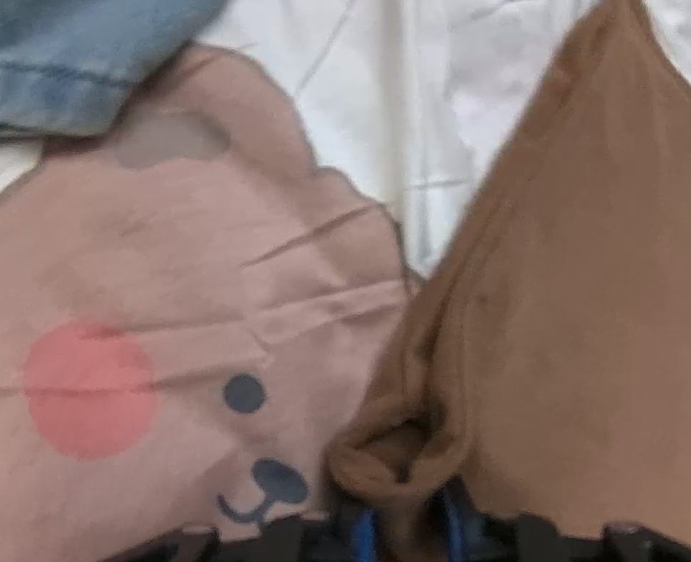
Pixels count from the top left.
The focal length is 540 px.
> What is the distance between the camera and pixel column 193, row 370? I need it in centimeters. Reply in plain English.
In this image, the depth of pixel column 193, row 370 is roughly 13.2 cm.
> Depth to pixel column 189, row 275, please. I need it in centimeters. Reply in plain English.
Measured from the camera, pixel column 189, row 275 is 13.7 cm away.
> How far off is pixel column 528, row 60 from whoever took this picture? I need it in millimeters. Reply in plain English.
Relative to the camera, pixel column 528, row 60 sits at a depth of 214 mm.
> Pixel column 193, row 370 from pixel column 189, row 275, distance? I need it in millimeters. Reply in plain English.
Taking depth into account, pixel column 193, row 370 and pixel column 189, row 275 are 24 mm apart.
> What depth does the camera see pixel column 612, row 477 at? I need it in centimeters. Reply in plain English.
The range from the camera to pixel column 612, row 477 is 18.9 cm.
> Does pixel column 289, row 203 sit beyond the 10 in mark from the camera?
No.
